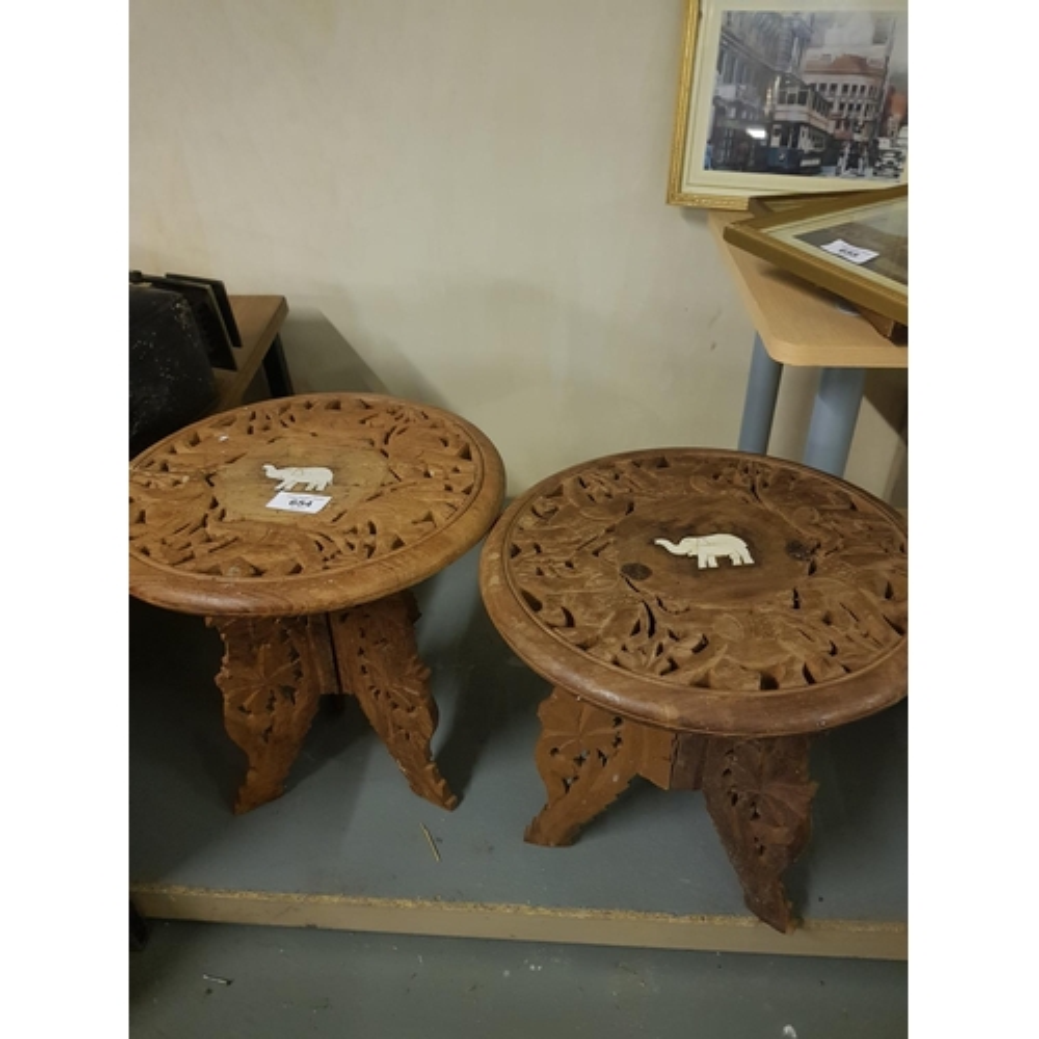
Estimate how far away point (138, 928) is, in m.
1.03
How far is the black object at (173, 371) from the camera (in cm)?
113.9
